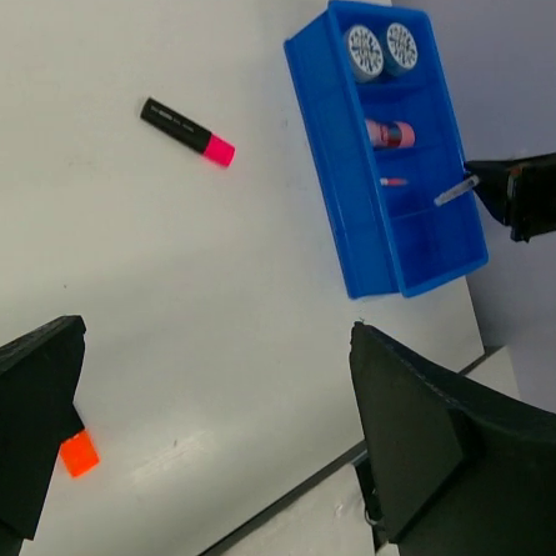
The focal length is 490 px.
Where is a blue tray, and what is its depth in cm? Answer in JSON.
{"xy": [406, 228], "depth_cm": 69.8}
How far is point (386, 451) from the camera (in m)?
0.11
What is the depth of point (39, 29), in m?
0.44
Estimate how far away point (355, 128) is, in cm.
54.9
